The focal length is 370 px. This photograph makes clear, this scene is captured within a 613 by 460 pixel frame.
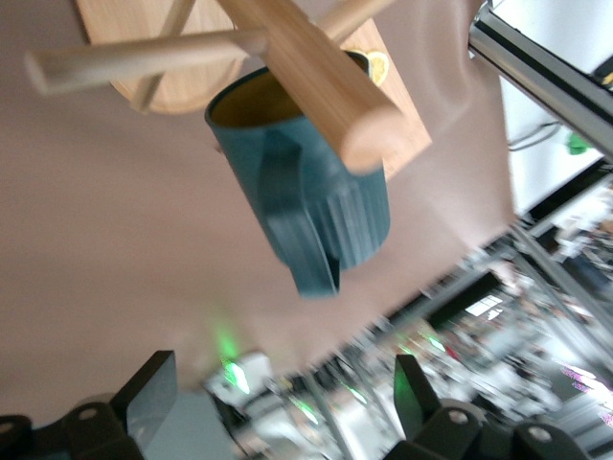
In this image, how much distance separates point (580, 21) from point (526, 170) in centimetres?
54.3

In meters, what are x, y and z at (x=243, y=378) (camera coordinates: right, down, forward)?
(-0.207, 0.453, 1.166)

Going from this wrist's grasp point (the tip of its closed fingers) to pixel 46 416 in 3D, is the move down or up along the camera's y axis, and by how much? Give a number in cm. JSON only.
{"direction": "down", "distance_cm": 34.7}

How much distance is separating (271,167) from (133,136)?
0.315m

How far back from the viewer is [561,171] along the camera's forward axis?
1320 millimetres

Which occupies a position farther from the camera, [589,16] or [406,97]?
[589,16]

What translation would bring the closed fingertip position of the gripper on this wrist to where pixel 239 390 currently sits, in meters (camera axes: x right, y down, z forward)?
(-0.207, 0.427, 0.992)

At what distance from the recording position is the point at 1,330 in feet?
1.755

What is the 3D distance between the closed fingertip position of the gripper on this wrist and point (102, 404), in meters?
0.076

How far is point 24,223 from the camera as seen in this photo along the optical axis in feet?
1.368

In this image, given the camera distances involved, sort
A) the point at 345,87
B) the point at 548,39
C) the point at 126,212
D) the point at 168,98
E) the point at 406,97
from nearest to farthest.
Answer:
the point at 345,87 < the point at 168,98 < the point at 126,212 < the point at 406,97 < the point at 548,39

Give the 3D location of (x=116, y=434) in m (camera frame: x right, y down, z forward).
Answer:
(-0.050, 0.052, 0.096)

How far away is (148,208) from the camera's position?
492 mm

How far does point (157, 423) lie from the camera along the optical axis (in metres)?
0.134

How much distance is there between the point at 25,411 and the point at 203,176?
686 millimetres

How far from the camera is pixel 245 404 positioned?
114.8 centimetres

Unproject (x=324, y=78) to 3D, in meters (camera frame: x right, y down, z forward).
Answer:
(0.005, -0.051, 0.121)

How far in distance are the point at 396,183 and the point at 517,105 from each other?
30.5 cm

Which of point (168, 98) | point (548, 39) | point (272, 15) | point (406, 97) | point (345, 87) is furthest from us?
point (548, 39)

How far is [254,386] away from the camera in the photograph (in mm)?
1157

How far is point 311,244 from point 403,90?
0.463 m

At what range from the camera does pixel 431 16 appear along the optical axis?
0.469 meters

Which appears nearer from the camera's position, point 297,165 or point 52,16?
point 297,165

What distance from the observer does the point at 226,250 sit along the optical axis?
2.165ft

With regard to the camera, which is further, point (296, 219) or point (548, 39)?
point (548, 39)

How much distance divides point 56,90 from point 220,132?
7.0cm

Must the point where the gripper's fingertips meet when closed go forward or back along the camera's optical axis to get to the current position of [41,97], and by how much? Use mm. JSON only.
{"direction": "forward", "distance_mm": 163}
